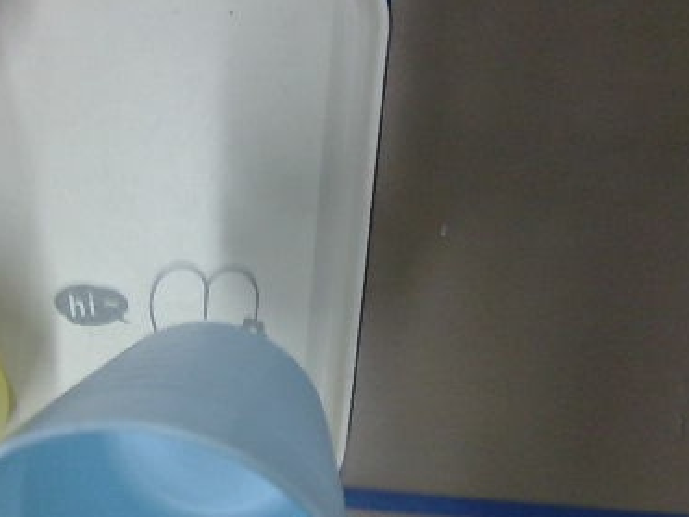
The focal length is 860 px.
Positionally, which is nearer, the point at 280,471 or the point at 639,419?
the point at 280,471

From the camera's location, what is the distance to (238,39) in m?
0.307

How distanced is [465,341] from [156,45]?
6.37 inches

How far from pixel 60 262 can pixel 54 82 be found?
67mm

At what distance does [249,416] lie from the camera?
0.143m

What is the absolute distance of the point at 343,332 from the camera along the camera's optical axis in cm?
33.1

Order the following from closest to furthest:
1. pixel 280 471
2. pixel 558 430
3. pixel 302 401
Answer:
pixel 280 471 → pixel 302 401 → pixel 558 430

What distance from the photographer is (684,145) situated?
1.066ft

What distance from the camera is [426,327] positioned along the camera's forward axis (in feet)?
1.104

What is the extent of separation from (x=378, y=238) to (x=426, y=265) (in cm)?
2.1

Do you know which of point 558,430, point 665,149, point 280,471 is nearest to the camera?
point 280,471

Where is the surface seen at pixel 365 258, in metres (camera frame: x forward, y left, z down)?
(0.324, -0.008, 0.000)

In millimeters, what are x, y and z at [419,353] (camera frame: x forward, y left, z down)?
(339, -29, 37)

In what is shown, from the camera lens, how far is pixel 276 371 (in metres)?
0.184

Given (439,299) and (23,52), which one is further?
(439,299)

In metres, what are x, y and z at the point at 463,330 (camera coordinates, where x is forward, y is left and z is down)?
(0.337, -0.046, 0.028)

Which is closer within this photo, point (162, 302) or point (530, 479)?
point (162, 302)

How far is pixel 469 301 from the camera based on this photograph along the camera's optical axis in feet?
1.099

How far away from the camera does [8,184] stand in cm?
31.5

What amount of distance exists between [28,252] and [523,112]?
0.193 m

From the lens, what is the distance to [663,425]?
0.349 m

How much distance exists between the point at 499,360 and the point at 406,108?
0.105m

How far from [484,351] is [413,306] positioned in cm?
3.3
